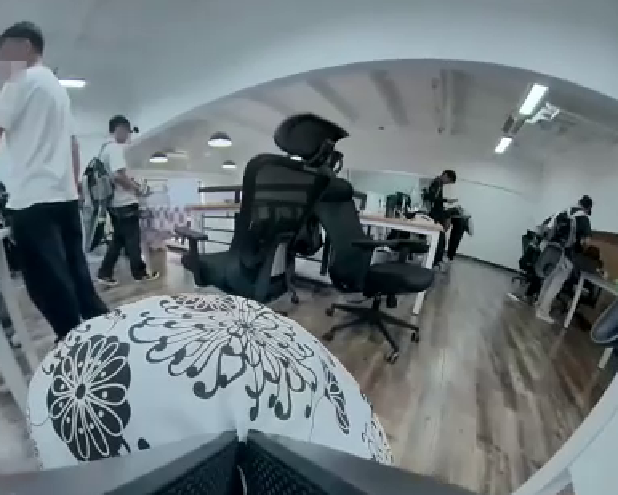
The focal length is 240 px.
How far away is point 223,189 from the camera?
3.108 metres

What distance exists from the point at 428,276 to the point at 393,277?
0.266 meters

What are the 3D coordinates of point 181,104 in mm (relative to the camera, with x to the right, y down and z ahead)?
(-1765, -2279, 3232)

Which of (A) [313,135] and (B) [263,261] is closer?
(A) [313,135]

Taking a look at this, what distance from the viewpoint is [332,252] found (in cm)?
153.5

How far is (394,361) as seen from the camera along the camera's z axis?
1303 mm

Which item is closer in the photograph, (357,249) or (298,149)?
(298,149)

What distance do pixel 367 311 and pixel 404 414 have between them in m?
0.757

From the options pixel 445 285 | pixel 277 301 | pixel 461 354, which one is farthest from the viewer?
pixel 445 285

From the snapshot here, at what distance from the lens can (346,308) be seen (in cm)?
174.2

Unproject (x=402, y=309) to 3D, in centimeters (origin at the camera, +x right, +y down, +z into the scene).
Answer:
(85.9, 52.6, 214.0)

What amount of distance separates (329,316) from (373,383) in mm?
759

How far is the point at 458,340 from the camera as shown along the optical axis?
5.605ft

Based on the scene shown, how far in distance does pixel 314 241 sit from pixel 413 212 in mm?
1351

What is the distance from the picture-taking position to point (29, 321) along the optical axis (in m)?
0.950

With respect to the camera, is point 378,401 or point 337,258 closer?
point 378,401

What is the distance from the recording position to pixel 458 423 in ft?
2.883

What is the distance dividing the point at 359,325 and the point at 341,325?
0.324 m

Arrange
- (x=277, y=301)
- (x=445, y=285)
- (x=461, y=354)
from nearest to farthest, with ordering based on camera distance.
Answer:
(x=461, y=354) → (x=277, y=301) → (x=445, y=285)

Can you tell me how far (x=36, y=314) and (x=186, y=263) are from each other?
1421mm

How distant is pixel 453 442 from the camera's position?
2.523 ft

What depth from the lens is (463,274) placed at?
428.6cm

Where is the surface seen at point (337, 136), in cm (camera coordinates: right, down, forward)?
(12.2, -44.3, 99.0)
